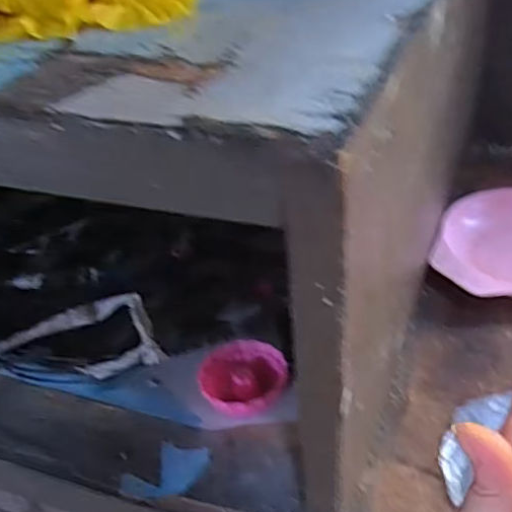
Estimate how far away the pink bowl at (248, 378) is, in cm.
43.0
